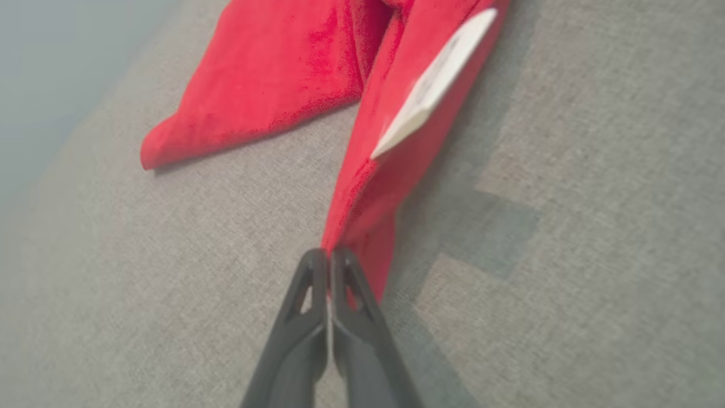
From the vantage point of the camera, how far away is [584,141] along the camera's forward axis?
135 millimetres

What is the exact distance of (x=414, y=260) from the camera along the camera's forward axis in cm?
13.8

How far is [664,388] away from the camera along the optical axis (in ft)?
0.355

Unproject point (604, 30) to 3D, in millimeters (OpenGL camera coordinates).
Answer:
(86, 62, -148)

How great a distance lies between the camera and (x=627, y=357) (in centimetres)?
11.2

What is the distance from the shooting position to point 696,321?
0.365 feet

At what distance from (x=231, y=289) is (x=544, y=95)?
0.138 meters

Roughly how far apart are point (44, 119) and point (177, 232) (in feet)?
1.690

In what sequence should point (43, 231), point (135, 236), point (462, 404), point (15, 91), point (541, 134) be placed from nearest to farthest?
1. point (462, 404)
2. point (541, 134)
3. point (135, 236)
4. point (43, 231)
5. point (15, 91)

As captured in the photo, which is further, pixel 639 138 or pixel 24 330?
pixel 24 330

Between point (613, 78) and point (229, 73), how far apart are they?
157mm

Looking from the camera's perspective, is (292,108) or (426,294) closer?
(426,294)

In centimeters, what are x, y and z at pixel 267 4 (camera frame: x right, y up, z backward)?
(-4.6, 9.6, -19.1)

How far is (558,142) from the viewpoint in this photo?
0.138m

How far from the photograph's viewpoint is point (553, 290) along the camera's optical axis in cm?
12.2

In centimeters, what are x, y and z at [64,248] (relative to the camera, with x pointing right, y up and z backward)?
(-18.4, -2.8, -23.4)

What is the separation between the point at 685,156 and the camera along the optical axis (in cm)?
12.5

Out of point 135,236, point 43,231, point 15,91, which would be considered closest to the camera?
point 135,236

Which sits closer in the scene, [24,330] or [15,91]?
[24,330]

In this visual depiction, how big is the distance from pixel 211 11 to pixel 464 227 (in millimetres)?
291

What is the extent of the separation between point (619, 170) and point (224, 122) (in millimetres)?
158

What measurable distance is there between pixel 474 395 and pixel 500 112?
9.5 cm

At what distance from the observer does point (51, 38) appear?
49.3 centimetres
